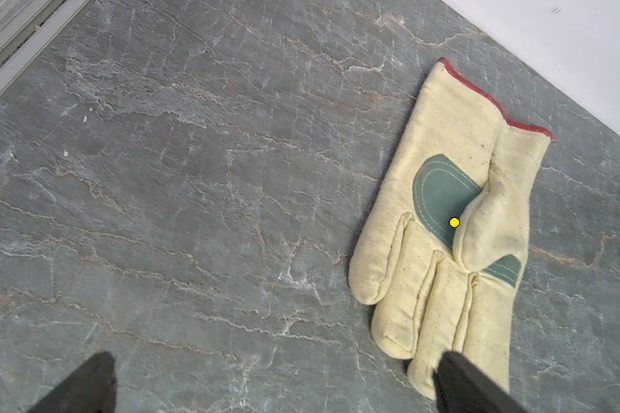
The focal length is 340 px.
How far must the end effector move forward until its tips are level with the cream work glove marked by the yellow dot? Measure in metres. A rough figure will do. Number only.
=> 0.16
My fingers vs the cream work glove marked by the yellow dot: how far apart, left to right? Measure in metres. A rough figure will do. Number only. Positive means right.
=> 0.15
